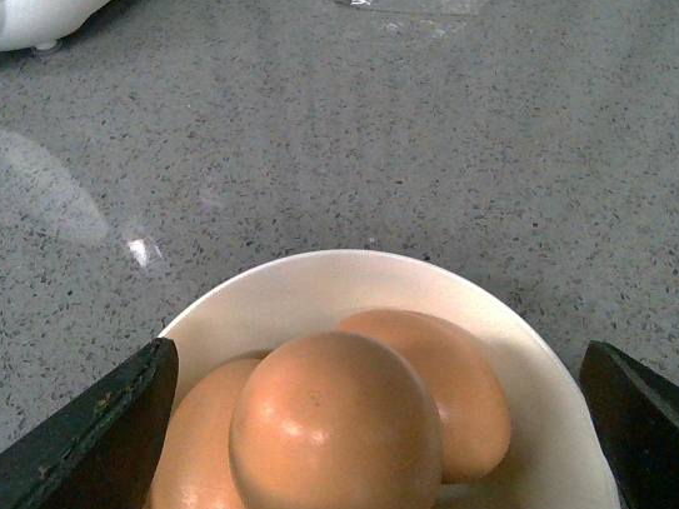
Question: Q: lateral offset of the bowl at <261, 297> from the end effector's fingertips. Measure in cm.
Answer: 2.8 centimeters left.

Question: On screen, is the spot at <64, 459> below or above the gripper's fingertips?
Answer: Below.

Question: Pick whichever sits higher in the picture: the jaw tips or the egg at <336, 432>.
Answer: The jaw tips.

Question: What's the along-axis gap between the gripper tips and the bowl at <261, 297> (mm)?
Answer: About 41 millimeters.

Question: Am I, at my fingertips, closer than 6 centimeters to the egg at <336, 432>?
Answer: Yes.

